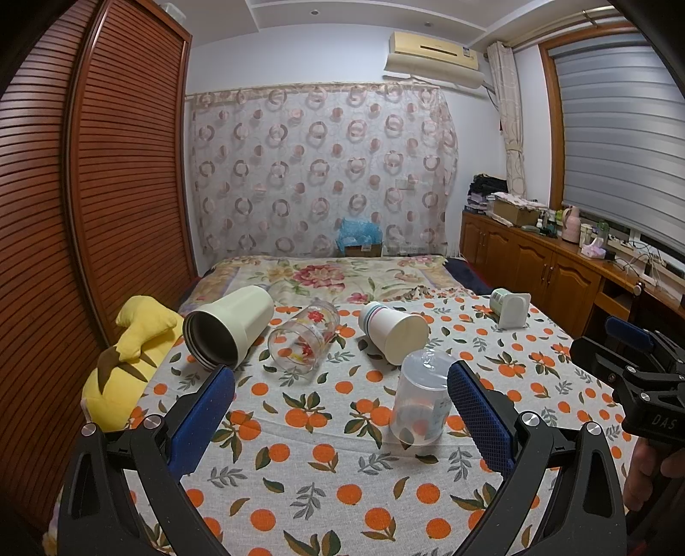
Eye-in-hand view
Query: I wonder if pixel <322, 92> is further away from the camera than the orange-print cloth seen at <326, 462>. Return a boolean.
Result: true
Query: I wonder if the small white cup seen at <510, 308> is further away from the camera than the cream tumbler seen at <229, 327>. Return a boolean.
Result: true
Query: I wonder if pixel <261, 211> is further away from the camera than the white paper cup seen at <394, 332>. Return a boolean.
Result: true
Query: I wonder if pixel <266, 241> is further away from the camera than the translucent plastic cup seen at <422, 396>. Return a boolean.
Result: true
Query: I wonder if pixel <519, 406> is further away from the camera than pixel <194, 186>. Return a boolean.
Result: false
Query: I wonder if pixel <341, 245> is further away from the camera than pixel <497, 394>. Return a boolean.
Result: true
